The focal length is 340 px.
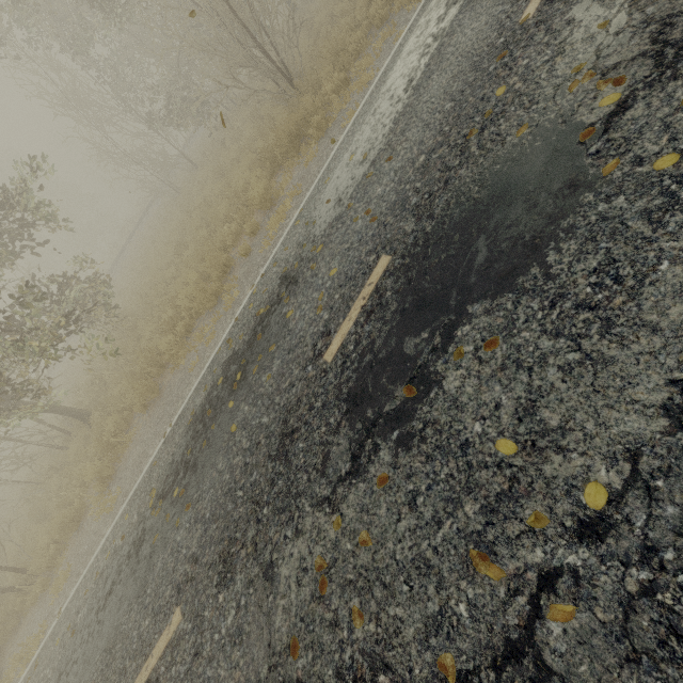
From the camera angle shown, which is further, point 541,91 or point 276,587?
point 541,91

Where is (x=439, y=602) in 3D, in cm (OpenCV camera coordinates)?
(67, 178, 233)

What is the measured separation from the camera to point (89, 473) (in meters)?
8.48

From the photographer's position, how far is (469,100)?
14.5ft

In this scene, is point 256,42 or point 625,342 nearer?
point 625,342

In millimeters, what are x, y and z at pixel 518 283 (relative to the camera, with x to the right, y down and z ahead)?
(1499, -494, 2898)

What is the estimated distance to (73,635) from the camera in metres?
5.90

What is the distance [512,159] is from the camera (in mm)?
3502

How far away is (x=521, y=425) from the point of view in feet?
8.01

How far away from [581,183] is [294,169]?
25.3 feet

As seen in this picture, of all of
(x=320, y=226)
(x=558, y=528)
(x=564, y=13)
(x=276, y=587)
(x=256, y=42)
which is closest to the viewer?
(x=558, y=528)

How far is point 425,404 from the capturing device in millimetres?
3012

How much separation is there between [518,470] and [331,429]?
1864mm

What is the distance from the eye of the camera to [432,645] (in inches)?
89.0

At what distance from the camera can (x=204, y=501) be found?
4.78 meters

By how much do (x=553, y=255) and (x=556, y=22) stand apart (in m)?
3.23

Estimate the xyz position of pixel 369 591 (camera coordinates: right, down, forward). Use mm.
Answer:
(221, 1958, 2672)

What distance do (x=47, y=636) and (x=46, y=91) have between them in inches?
823

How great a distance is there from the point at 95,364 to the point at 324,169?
1375cm

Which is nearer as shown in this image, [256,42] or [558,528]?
[558,528]

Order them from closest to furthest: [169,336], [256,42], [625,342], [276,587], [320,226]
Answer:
[625,342] < [276,587] < [320,226] < [169,336] < [256,42]

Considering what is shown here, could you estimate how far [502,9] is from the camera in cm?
482

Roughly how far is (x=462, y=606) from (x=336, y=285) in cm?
367
